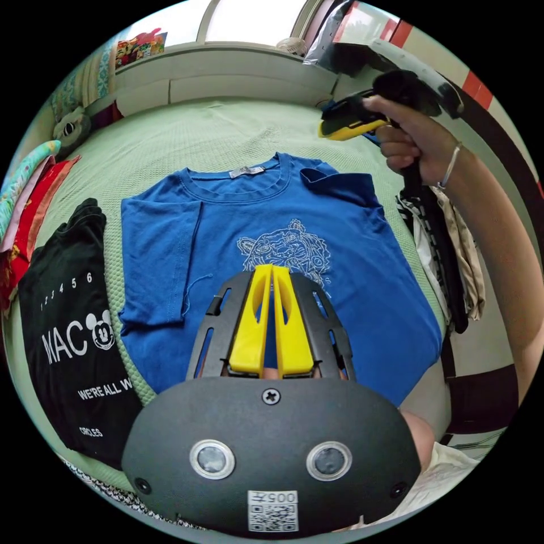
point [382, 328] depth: 229 mm
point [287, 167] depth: 318 mm
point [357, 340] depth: 217 mm
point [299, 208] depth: 283 mm
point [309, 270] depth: 239 mm
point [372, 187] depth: 308 mm
